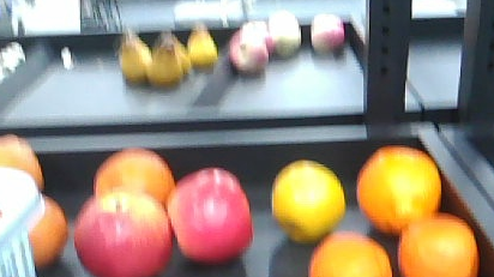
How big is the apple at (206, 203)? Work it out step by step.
Physical size ≈ 9.7 cm
Edges: (197, 172), (225, 261)
Apparent size = √((225 - 197)² + (261 - 172)²) = 93 px
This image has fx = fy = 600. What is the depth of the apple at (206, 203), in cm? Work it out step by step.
Depth = focal length · physical size / apparent size = 600 · 9.7 / 93 = 62.6 cm
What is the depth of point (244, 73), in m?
1.302
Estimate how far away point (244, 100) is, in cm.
114.1
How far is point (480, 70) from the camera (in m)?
0.754
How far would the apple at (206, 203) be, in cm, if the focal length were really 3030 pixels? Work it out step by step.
Depth = focal length · physical size / apparent size = 3030 · 9.7 / 93 = 316.0 cm
